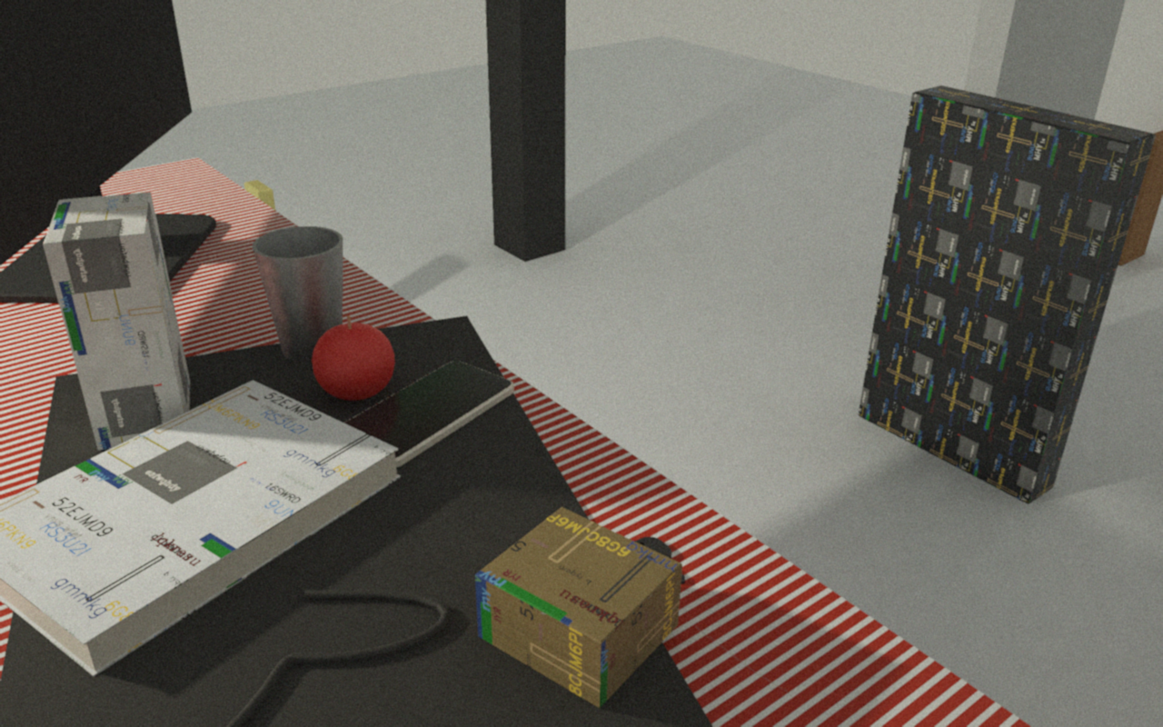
Please work out how wide the box @ (579, 603) is. Give it in cm.
Around 10 cm, I'd say.
Tell me the distance between the camera and the phone @ (432, 408). Give it in cm.
78 cm, roughly.
Camera distance of the book @ (178, 518) (cm)?
Its depth is about 63 cm.
